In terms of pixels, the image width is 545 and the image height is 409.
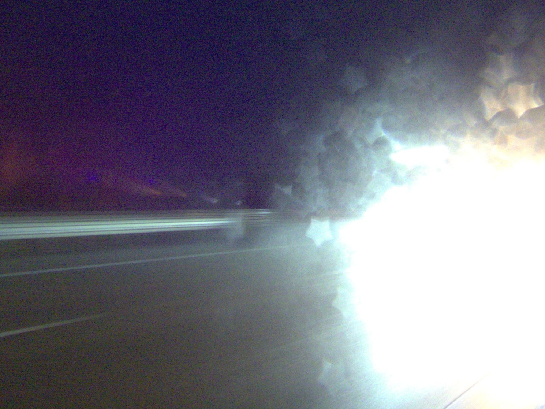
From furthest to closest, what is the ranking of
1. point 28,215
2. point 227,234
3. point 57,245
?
point 227,234 → point 57,245 → point 28,215

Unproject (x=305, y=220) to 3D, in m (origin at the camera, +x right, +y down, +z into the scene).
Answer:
(1.59, 0.72, 17.31)

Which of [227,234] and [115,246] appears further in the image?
[227,234]

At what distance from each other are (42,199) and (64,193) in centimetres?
59

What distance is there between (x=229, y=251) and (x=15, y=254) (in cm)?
582

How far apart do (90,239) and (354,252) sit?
965 cm

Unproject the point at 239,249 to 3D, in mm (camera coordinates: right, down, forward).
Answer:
(-959, 1287, 10830)

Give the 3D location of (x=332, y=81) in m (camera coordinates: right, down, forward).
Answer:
(0.22, -0.43, 1.32)

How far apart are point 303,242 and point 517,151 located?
12.9 meters

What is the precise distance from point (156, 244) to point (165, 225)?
2.32 ft

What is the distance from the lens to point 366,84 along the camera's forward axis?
1.25m

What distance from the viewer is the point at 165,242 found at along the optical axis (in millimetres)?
12822

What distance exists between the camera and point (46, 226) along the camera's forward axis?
1063cm

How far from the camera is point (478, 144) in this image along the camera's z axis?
1487 centimetres

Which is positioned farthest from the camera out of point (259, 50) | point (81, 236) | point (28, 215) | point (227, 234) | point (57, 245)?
point (227, 234)

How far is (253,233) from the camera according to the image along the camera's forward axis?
15576mm

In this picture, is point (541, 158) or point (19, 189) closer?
point (19, 189)

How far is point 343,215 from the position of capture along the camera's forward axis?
19041mm

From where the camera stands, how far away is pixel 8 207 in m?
10.1

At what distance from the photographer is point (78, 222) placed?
11.1m

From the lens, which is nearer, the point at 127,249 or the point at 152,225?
the point at 127,249

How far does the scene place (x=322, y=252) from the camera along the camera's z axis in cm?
1041

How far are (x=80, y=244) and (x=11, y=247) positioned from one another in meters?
1.72
